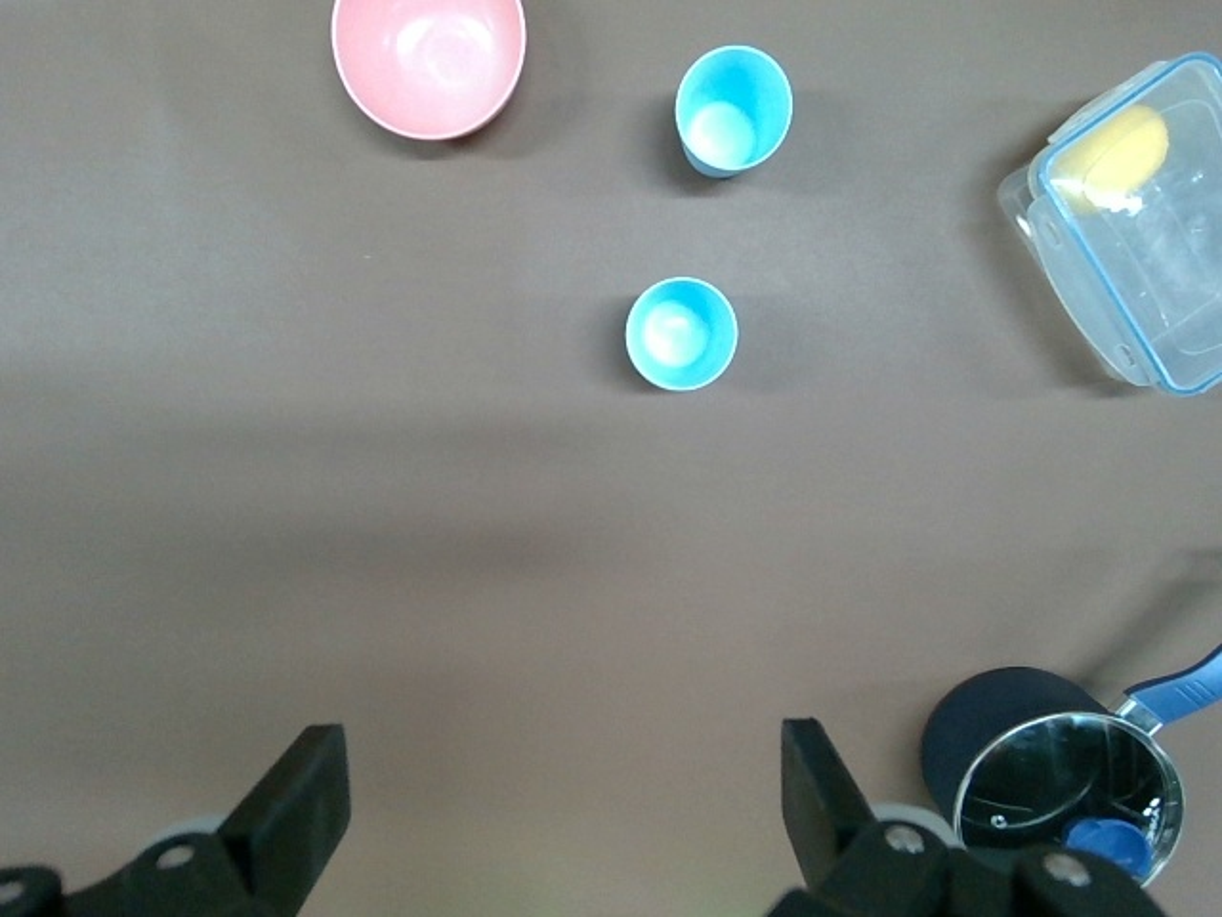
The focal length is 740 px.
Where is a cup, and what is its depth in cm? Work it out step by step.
Pixel: (736, 96)
Edge pixels: (734, 46), (734, 174)
Apparent size = 174 − 46 = 128 px
Physical size ≈ 8.7 cm
Distance = focal length × physical size / apparent size = 740 × 8.7 / 128 = 50.3 cm
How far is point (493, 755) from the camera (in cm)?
65.0
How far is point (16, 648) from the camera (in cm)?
64.1
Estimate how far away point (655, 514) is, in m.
0.61
